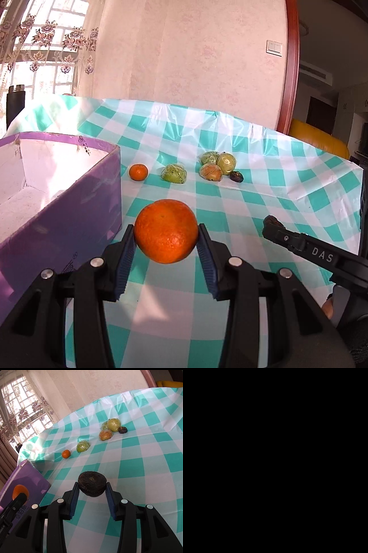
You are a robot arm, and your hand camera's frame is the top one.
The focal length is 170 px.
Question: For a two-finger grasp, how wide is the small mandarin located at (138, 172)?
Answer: 43 mm

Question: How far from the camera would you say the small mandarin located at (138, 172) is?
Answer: 365 mm

